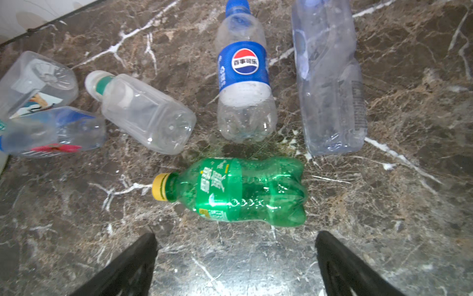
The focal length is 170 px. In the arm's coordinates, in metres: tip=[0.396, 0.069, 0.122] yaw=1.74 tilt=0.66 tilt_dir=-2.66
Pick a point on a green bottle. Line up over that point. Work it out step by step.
Green bottle: at (243, 192)
Spot straight below the gripper: (248, 216)
Offset right in the picture ≈ -0.003 m
Offset up in the picture ≈ 0.021 m
Picture right, in the arm's axes = (cos(yaw), sin(yaw)) = (cos(1.74), sin(1.74)) = (-0.168, 0.986)
Picture up, in the arm's axes = (-sin(yaw), cos(yaw)) = (-0.986, -0.168)
Move = offset right · picture right + offset up · picture up = -0.003 · (-0.168, 0.986) + 0.021 · (-0.986, -0.168) = (-0.020, -0.006) m
Goal = tip + move = (0.396, 0.069) + (-0.020, -0.006) = (0.376, 0.063) m
Length of the move = √((-0.020)² + (-0.006)²) = 0.021 m
Lined up to begin with (within 0.02 m)? 0.021 ≥ 0.02, so no
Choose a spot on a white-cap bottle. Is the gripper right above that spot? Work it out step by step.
White-cap bottle: at (146, 113)
Spot straight below the gripper: (248, 216)
Offset right in the picture ≈ -0.102 m
Offset up in the picture ≈ 0.093 m
Picture right, in the arm's axes = (cos(yaw), sin(yaw)) = (cos(1.74), sin(1.74)) = (-0.168, 0.986)
Picture up, in the arm's axes = (-sin(yaw), cos(yaw)) = (-0.986, -0.168)
Move = offset right · picture right + offset up · picture up = -0.102 · (-0.168, 0.986) + 0.093 · (-0.986, -0.168) = (-0.075, -0.116) m
Goal = tip + move = (0.396, 0.069) + (-0.075, -0.116) = (0.321, -0.047) m
Length of the move = √((-0.075)² + (-0.116)²) = 0.138 m
Lined up (within 0.02 m)? 0.138 ≥ 0.02, so no
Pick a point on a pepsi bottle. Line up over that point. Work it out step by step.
Pepsi bottle: at (243, 76)
Spot straight below the gripper: (248, 216)
Offset right in the picture ≈ -0.002 m
Offset up in the picture ≈ 0.121 m
Picture right, in the arm's axes = (cos(yaw), sin(yaw)) = (cos(1.74), sin(1.74)) = (-0.168, 0.986)
Picture up, in the arm's axes = (-sin(yaw), cos(yaw)) = (-0.986, -0.168)
Move = offset right · picture right + offset up · picture up = -0.002 · (-0.168, 0.986) + 0.121 · (-0.986, -0.168) = (-0.119, -0.022) m
Goal = tip + move = (0.396, 0.069) + (-0.119, -0.022) = (0.277, 0.047) m
Length of the move = √((-0.119)² + (-0.022)²) = 0.121 m
Lined up to begin with (within 0.02 m)? 0.121 ≥ 0.02, so no
